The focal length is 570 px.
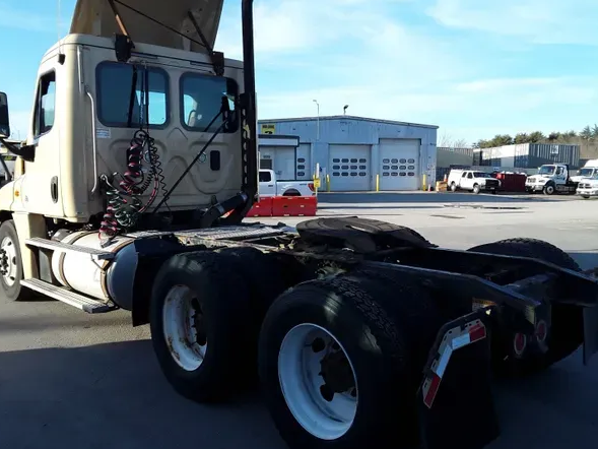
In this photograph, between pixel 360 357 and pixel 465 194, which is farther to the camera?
pixel 465 194

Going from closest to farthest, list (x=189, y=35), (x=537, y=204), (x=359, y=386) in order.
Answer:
(x=359, y=386), (x=189, y=35), (x=537, y=204)

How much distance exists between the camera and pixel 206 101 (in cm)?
662

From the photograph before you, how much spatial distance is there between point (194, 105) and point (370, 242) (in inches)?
122

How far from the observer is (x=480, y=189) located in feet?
139

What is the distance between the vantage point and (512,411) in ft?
13.2

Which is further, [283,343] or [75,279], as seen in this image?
[75,279]

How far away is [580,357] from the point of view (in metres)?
5.22

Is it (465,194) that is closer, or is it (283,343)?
(283,343)

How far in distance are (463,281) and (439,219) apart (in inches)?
661

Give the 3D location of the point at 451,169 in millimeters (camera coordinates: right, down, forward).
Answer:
(13780, -5003, 51152)

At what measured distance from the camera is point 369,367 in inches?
113

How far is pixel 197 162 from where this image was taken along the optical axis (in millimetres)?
6558

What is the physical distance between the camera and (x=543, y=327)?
3793 mm

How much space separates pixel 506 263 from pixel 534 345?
62 cm

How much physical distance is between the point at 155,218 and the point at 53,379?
2134 mm

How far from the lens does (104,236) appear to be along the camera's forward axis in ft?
19.2

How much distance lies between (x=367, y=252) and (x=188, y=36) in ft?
13.7

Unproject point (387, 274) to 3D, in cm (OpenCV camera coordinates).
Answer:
(54, 31, 347)

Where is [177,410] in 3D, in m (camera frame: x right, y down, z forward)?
(-0.87, 1.33, 4.08)

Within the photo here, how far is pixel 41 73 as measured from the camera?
21.1ft

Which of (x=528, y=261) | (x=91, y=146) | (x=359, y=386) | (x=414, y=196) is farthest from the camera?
(x=414, y=196)

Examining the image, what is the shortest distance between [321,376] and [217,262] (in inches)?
46.4
